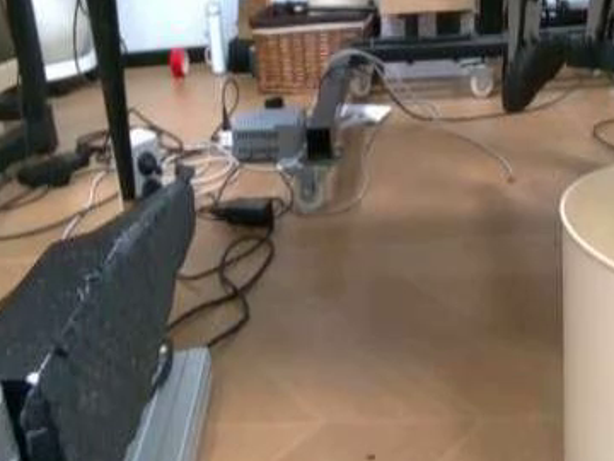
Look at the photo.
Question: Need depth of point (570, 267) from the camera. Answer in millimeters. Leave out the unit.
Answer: 434

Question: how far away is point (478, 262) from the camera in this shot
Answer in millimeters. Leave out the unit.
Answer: 938

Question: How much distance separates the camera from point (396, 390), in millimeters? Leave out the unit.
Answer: 723

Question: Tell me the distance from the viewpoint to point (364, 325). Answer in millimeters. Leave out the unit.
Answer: 847

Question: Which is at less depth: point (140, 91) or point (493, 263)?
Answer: point (493, 263)

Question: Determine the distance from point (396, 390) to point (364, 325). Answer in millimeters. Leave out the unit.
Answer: 136

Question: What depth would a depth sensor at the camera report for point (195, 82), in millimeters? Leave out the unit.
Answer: 2274

